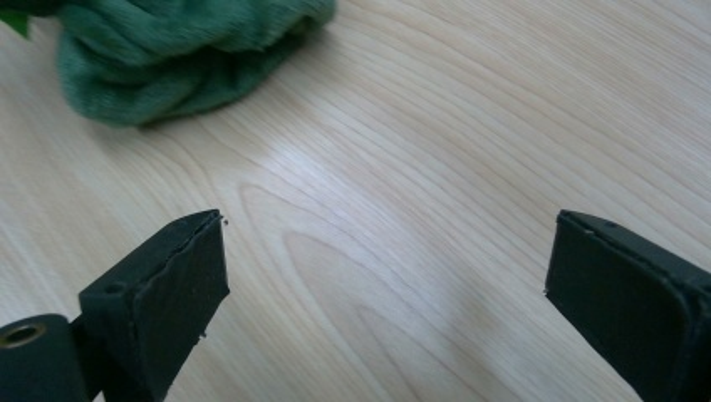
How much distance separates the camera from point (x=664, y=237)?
Maybe 13.8 centimeters.
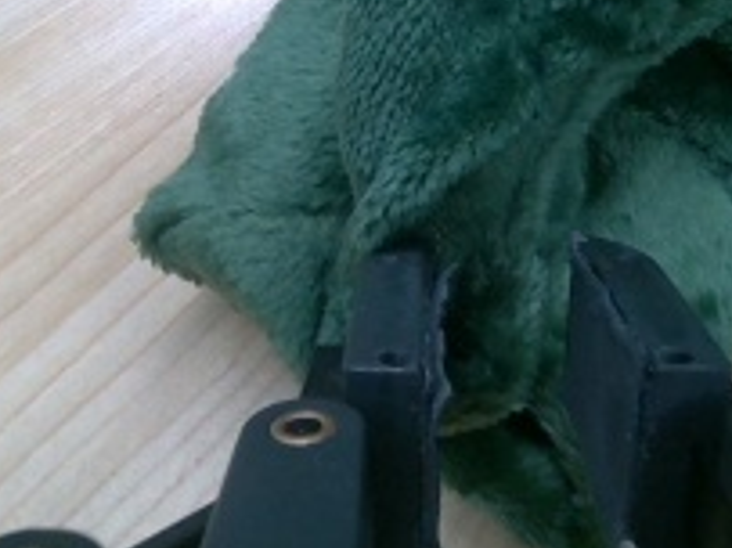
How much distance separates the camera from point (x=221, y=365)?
Maybe 16.0 centimeters.
